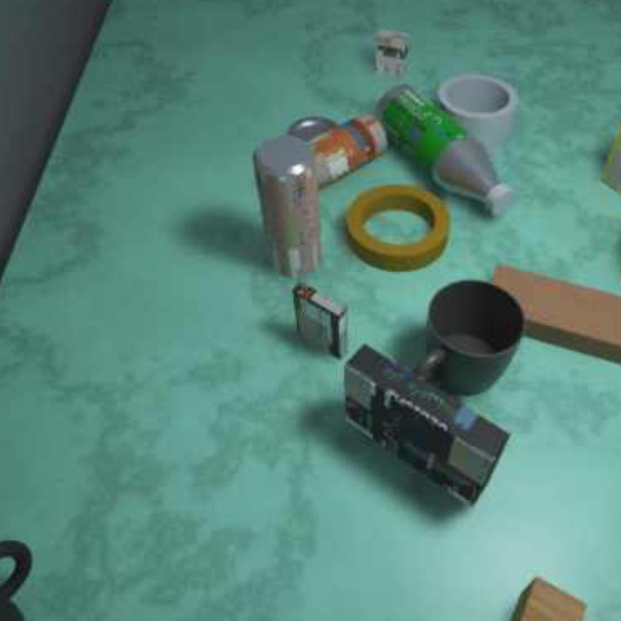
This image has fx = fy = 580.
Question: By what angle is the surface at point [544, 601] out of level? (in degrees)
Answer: approximately 0°

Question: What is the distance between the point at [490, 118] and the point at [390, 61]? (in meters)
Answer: approximately 0.204m

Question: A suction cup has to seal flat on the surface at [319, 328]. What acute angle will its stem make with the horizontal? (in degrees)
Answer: approximately 0°

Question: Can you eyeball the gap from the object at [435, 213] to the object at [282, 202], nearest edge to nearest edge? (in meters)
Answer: approximately 0.031m

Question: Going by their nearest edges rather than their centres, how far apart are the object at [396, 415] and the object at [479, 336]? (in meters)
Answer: approximately 0.010m

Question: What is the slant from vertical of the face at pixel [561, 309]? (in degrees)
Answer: approximately 90°

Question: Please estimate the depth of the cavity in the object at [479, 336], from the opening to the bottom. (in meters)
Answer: approximately 0.067m

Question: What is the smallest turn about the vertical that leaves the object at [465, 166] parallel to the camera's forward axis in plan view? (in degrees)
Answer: approximately 24°

